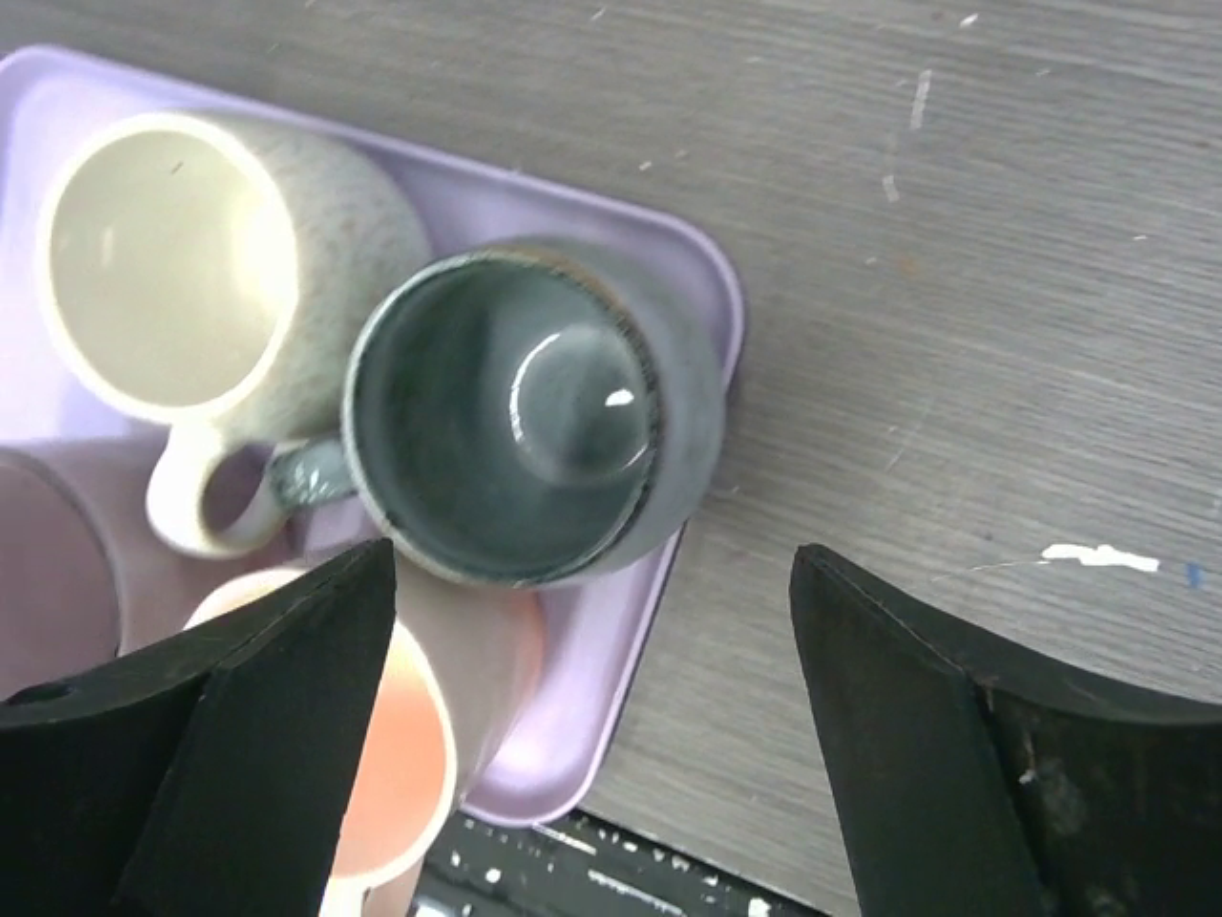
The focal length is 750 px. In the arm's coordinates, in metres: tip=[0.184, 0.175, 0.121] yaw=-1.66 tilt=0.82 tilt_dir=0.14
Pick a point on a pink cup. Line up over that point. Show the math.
Pink cup: pixel (96, 587)
Spot straight below the gripper: (614, 537)
Error right in the image ≈ -0.146 m
Error up in the image ≈ -0.020 m
Image right, in the arm's axes = (cos(yaw), sin(yaw)) = (cos(-1.66), sin(-1.66)) = (-0.089, -0.996)
Image up, in the arm's axes = (-sin(yaw), cos(yaw)) = (0.996, -0.089)
Move = error right * image right + error up * image up = -0.146 * (-0.089, -0.996) + (-0.020) * (0.996, -0.089) = (-0.007, 0.147) m
New position = tip + move = (0.184, 0.175) + (-0.007, 0.147) = (0.177, 0.322) m
Distance to move = sqrt((-0.007)^2 + 0.147^2) = 0.147 m
Lined up before moving (within 0.02 m)? 0.147 >= 0.02, so no
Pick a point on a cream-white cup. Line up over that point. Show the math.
Cream-white cup: pixel (218, 249)
Spot straight below the gripper: (614, 537)
Error right in the image ≈ -0.133 m
Error up in the image ≈ 0.077 m
Image right, in the arm's axes = (cos(yaw), sin(yaw)) = (cos(-1.66), sin(-1.66)) = (-0.089, -0.996)
Image up, in the arm's axes = (-sin(yaw), cos(yaw)) = (0.996, -0.089)
Move = error right * image right + error up * image up = -0.133 * (-0.089, -0.996) + 0.077 * (0.996, -0.089) = (0.089, 0.126) m
New position = tip + move = (0.184, 0.175) + (0.089, 0.126) = (0.273, 0.301) m
Distance to move = sqrt(0.089^2 + 0.126^2) = 0.154 m
Lined up before moving (within 0.02 m)? 0.154 >= 0.02, so no
